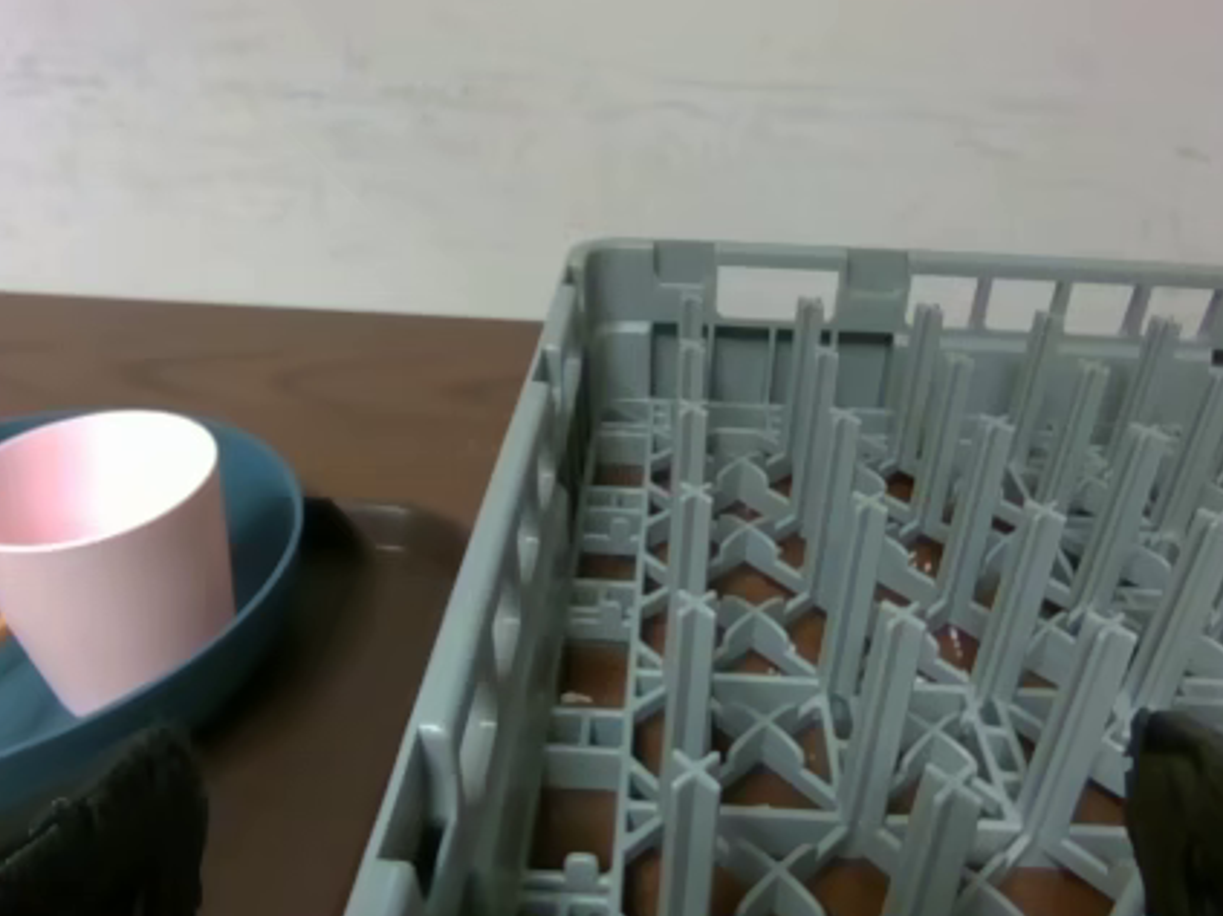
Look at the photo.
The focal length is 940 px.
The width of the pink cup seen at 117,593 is 7.2 cm.
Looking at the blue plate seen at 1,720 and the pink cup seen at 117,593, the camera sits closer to the pink cup.
